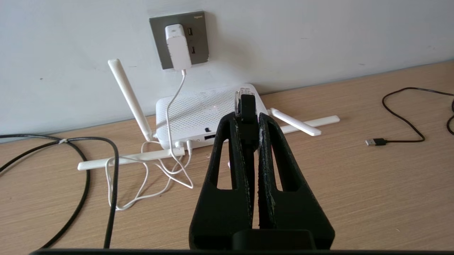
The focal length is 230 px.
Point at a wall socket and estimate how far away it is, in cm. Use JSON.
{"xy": [191, 20], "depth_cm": 35.8}
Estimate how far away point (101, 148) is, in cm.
42.3
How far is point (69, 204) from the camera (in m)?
0.346
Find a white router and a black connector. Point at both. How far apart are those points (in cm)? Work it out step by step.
White router: at (197, 110), depth ≈ 42.7 cm
Black connector: at (377, 142), depth ≈ 38.7 cm
Difference across the image ≈ 31.3 cm
Depth difference = 42.7 - 38.7 = 4.0 cm
Straight-line distance = sqrt(difference across the image^2 + depth difference^2) = sqrt(31.3^2 + 4.0^2) = 31.6 cm
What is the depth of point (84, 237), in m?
0.309
